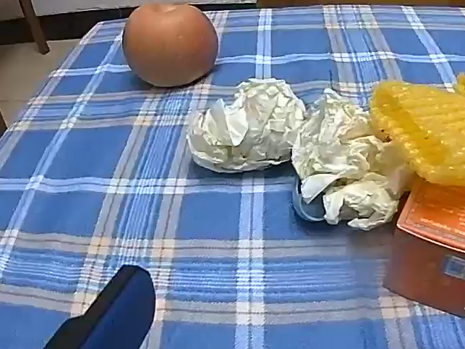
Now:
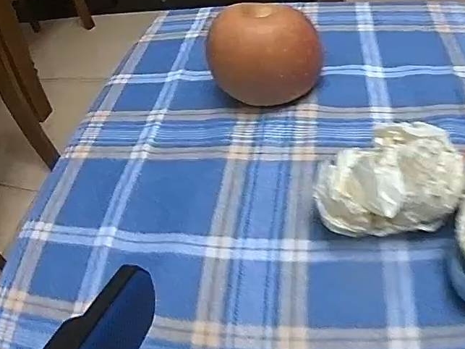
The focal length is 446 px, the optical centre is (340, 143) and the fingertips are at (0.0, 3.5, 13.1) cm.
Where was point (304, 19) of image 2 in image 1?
[202, 15]
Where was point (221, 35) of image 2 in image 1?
[134, 27]
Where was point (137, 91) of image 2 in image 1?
[72, 81]
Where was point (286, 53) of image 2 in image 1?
[183, 39]
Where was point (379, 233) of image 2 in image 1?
[237, 168]
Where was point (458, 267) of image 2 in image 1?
[297, 190]
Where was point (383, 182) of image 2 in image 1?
[231, 119]
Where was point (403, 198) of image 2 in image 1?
[248, 132]
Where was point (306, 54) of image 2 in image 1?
[200, 40]
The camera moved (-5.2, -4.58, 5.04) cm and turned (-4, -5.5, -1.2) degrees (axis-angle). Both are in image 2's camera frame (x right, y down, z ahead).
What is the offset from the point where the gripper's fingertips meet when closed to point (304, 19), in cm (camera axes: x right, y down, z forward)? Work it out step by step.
Match in image 1: (202, 15)
Lens distortion: too large to triangulate
Depth by eye ≈ 27.7 cm
Right of the camera ≈ -2.3 cm
Down from the camera ≈ -7.9 cm
From the fingertips = (right, down, depth) − fingertips = (-2.3, -7.9, 27.7) − (0.0, 3.5, 13.1) = (-2.3, -11.4, 14.6) cm
If I closed now, would that point be between the fingertips? no
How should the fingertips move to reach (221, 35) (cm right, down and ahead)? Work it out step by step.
Match in image 1: (134, 27)
Lens distortion: too large to triangulate
Depth by eye ≈ 25.7 cm
Right of the camera ≈ -7.2 cm
Down from the camera ≈ -6.5 cm
From the fingertips = (right, down, depth) − fingertips = (-7.2, -6.5, 25.7) − (0.0, 3.5, 13.1) = (-7.2, -10.0, 12.6) cm
If I closed now, would that point be between the fingertips? no
